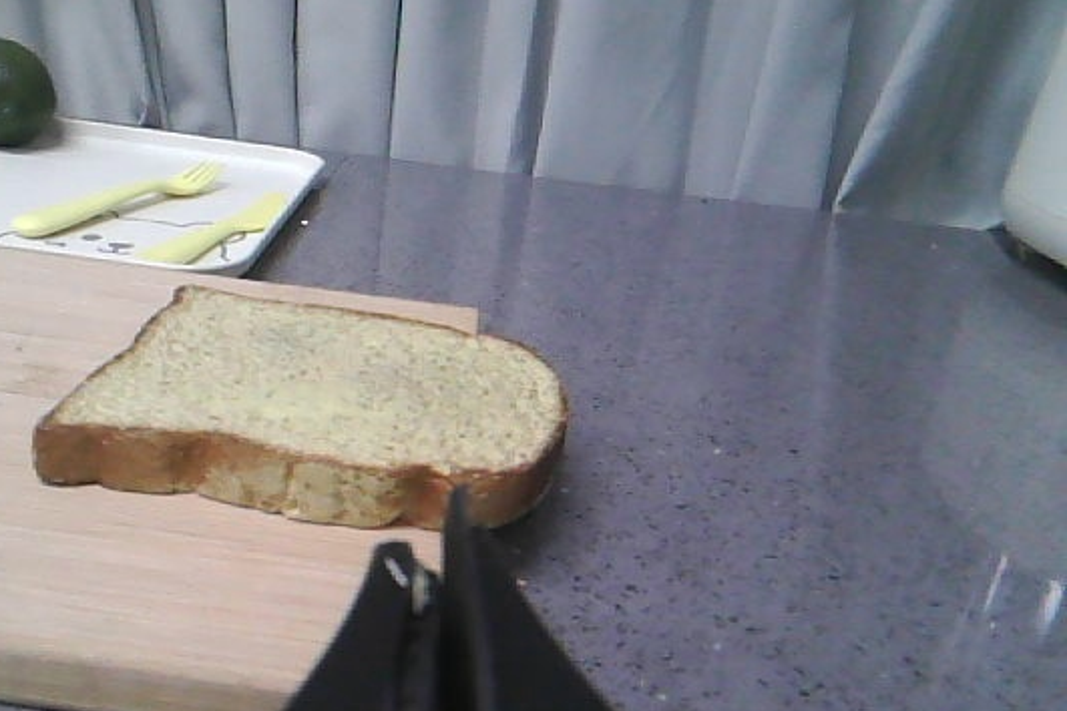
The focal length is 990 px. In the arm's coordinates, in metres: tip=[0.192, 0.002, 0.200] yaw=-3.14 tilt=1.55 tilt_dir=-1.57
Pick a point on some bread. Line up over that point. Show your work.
Bread: at (318, 414)
Spot straight below the gripper: below the picture
Error right in the picture ≈ -0.030 m
Error up in the picture ≈ 0.162 m
Picture right, in the arm's axes = (cos(yaw), sin(yaw)) = (cos(-3.14), sin(-3.14)) = (-1.000, -0.002)
Picture up, in the arm's axes = (-sin(yaw), cos(yaw)) = (0.002, -1.000)
Move = error right × picture right + error up × picture up = -0.030 × (-1.000, -0.002) + 0.162 × (0.002, -1.000) = (0.030, -0.162) m
Goal = tip + move = (0.192, 0.002) + (0.030, -0.162) = (0.222, -0.160) m
Length of the move = √(0.030² + (-0.162)²) = 0.165 m
Lined up before the move (within 0.02 m)? 0.165 ≥ 0.02, so no
